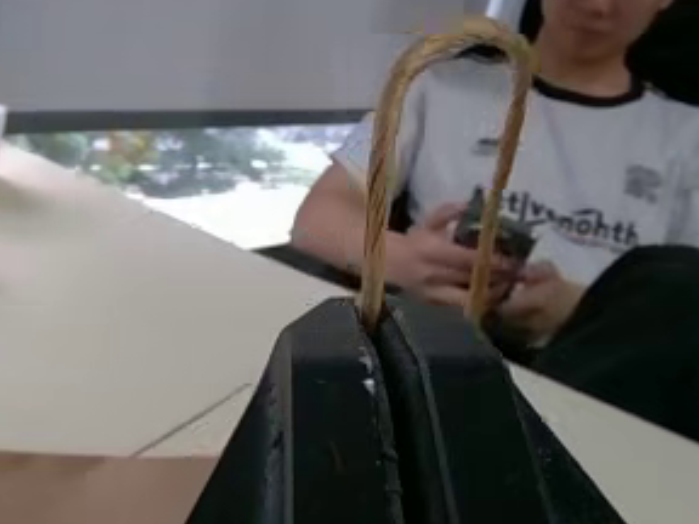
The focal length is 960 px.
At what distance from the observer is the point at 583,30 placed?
0.998 meters

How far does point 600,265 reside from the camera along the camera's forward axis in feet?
3.313

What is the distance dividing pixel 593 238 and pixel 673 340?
0.588 feet

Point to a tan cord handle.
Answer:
(384,190)

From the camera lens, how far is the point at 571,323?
2.974 feet

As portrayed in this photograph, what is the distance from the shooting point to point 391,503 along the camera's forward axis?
0.212 ft

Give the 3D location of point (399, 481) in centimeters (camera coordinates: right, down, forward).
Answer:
(0.3, 1.5, 6.7)

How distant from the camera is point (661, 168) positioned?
102.3 cm

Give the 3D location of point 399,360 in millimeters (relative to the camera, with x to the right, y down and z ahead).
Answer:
(4, 8, 81)

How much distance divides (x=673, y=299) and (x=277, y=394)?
855 millimetres

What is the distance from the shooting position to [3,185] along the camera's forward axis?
2.509 feet

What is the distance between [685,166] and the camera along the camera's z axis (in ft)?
3.366

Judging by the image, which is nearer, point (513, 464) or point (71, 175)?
point (513, 464)

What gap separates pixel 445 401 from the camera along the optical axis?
0.238 feet

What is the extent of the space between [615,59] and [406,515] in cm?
101.4

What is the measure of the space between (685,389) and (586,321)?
103 mm

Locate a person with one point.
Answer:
(583, 146)
